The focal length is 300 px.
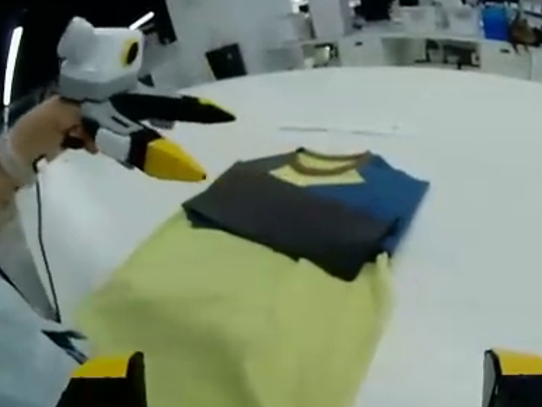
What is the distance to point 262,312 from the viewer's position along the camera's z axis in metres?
0.270

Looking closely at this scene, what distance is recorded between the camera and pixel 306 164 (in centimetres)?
47.7

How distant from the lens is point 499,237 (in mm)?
252

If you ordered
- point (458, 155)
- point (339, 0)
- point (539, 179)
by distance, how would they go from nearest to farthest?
point (539, 179) < point (458, 155) < point (339, 0)

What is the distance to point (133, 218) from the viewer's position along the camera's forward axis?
50.9 centimetres

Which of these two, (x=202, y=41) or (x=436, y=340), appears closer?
(x=436, y=340)

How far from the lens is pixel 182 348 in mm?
259

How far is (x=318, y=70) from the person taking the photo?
1.109 m

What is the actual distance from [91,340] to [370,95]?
779 millimetres

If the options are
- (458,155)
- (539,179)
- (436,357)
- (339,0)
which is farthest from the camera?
(339,0)

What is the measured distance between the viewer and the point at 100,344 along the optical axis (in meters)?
0.288

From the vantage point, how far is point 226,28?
2737 mm

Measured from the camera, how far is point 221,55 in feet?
8.620

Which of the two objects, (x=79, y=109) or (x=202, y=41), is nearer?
(x=79, y=109)

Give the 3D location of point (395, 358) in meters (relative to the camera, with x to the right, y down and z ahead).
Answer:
(0.095, 0.122, 0.196)

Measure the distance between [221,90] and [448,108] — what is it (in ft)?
3.220

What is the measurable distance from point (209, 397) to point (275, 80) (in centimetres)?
114.5

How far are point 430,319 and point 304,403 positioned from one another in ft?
0.416

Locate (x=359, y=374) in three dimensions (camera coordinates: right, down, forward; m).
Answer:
(0.065, 0.132, 0.195)

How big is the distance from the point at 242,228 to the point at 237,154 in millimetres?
257

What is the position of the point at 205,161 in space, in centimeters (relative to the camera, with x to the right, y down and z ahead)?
(-14.0, -8.9, 61.7)

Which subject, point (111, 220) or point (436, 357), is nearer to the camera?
point (436, 357)

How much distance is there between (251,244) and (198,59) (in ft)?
7.618
